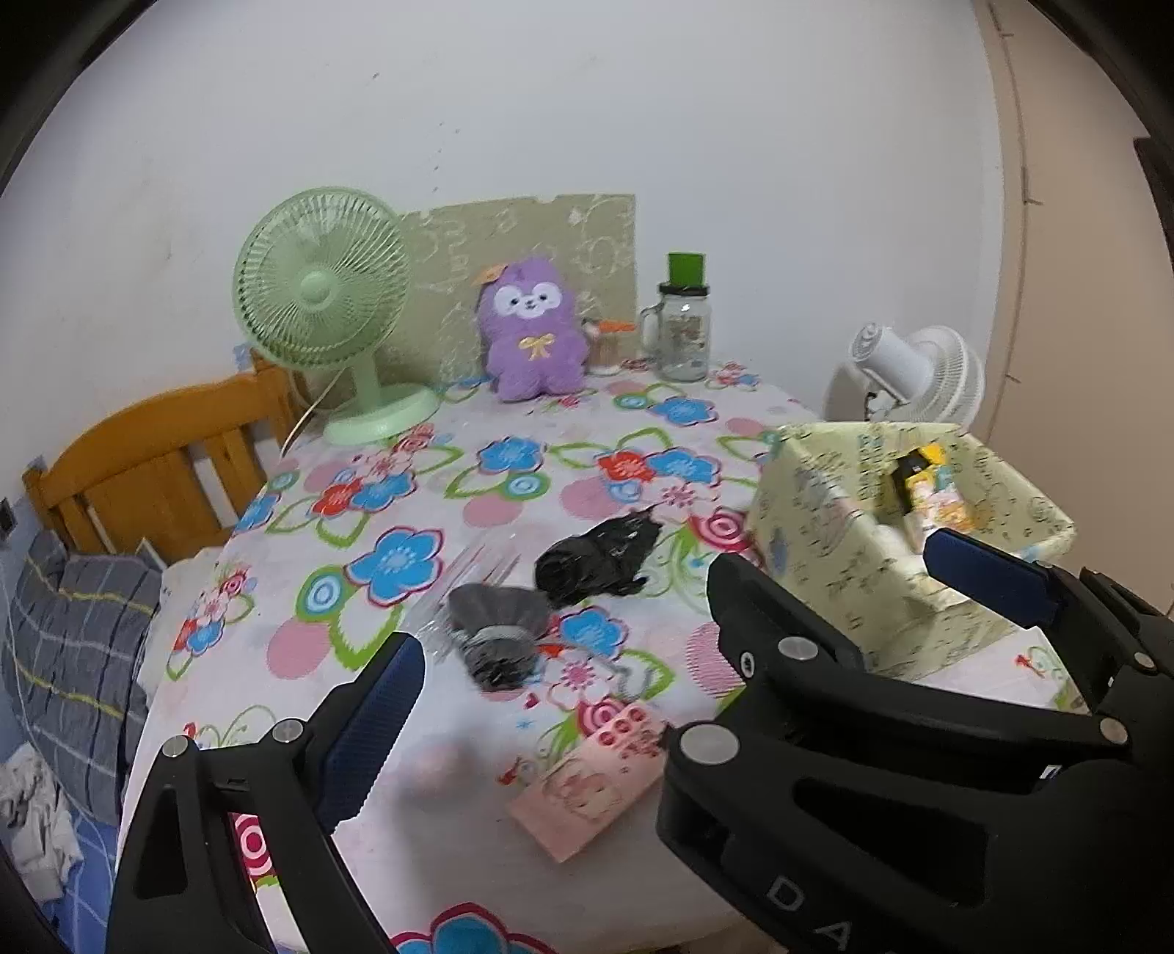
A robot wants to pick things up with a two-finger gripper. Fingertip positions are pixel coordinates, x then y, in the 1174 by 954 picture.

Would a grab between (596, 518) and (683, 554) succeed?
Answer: No

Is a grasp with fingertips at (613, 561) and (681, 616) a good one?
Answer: No

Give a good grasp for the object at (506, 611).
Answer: [[520, 561], [613, 613]]

